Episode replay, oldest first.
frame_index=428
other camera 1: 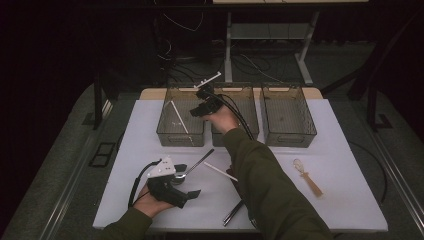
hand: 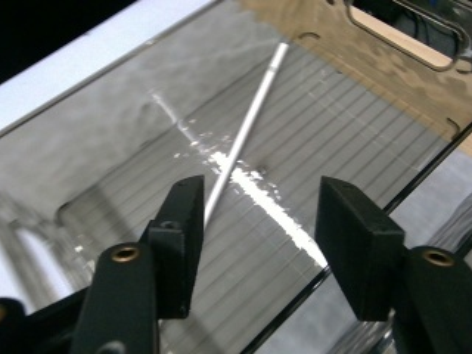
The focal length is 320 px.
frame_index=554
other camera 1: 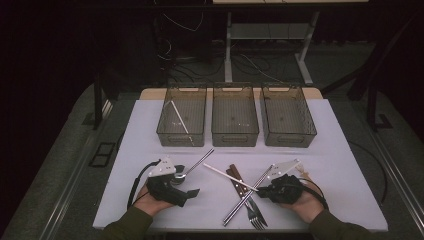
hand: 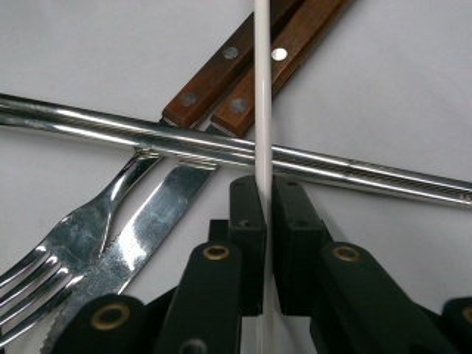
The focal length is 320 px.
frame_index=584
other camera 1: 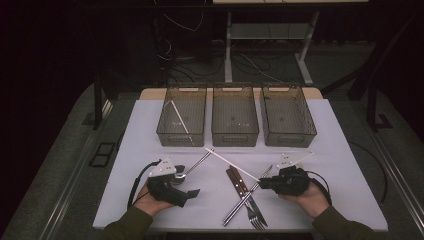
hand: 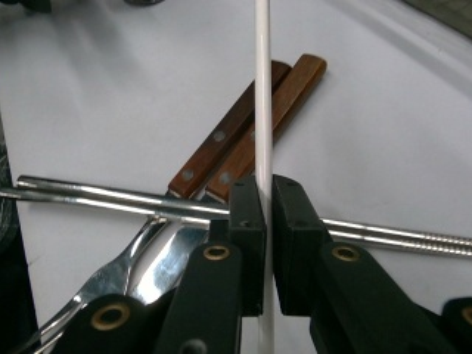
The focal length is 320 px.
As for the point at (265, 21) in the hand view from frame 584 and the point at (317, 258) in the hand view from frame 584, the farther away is the point at (265, 21) in the hand view from frame 584.
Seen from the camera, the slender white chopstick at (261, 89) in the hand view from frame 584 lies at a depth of 96 millimetres.
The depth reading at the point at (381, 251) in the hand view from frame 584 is 134 millimetres.
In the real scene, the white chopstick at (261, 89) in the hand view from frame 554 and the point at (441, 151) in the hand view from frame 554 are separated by 69 millimetres, point to point.
